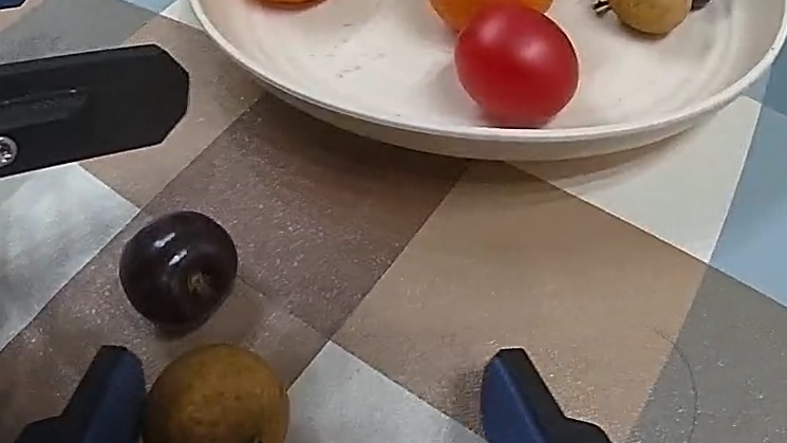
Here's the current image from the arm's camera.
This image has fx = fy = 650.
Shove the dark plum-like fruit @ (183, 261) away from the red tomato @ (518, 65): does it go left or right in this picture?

Left.

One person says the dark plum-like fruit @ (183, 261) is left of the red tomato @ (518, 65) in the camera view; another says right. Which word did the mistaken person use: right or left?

Right.

